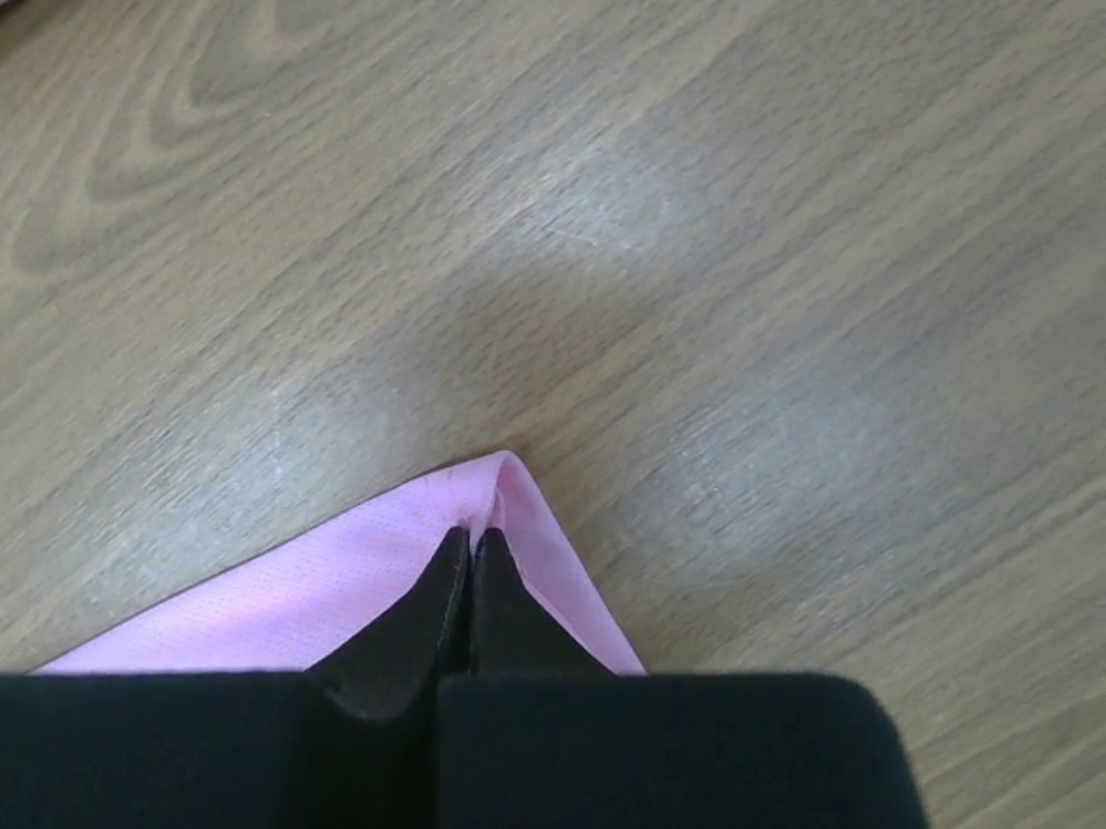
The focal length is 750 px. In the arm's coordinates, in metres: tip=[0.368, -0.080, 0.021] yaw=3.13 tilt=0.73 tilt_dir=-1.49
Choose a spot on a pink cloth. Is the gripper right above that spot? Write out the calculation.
Pink cloth: pixel (286, 606)
Going straight down, the gripper lands at: (479, 537)
Gap right in the picture: about -0.042 m
Gap up in the picture: about -0.014 m
Picture right, in the arm's axes = (cos(yaw), sin(yaw)) = (cos(3.13), sin(3.13)) = (-1.000, 0.012)
Picture up, in the arm's axes = (-sin(yaw), cos(yaw)) = (-0.012, -1.000)
Move = gap right * picture right + gap up * picture up = -0.042 * (-1.000, 0.012) + (-0.014) * (-0.012, -1.000) = (0.042, 0.013) m
Target = tip + move = (0.368, -0.080) + (0.042, 0.013) = (0.410, -0.067) m
Length of the move = sqrt(0.042^2 + 0.013^2) = 0.044 m
Lined up (within 0.02 m)? 0.044 >= 0.02, so no
